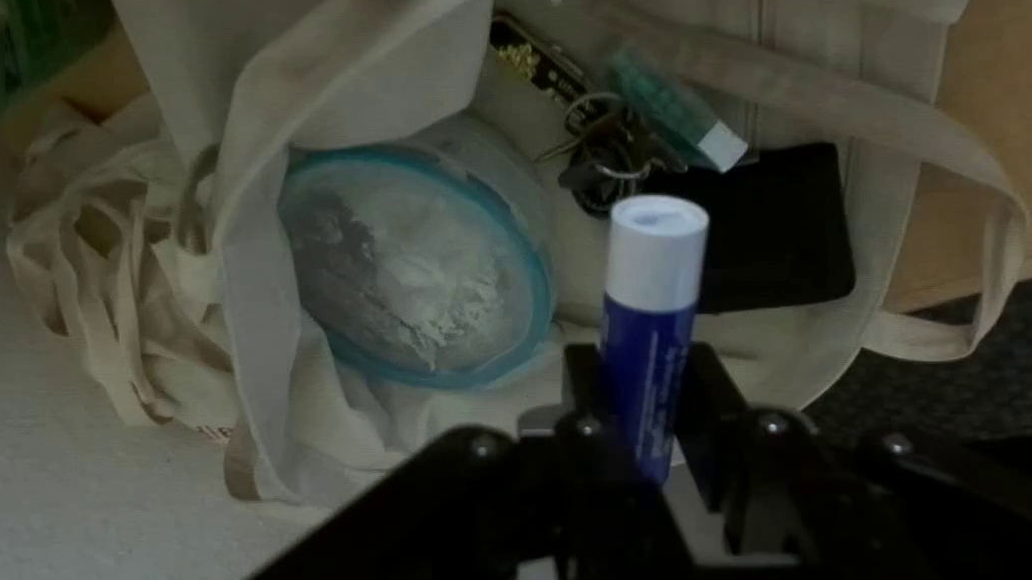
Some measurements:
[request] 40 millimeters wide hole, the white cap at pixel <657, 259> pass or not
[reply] yes
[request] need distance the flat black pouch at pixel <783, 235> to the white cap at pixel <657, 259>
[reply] 255 millimeters
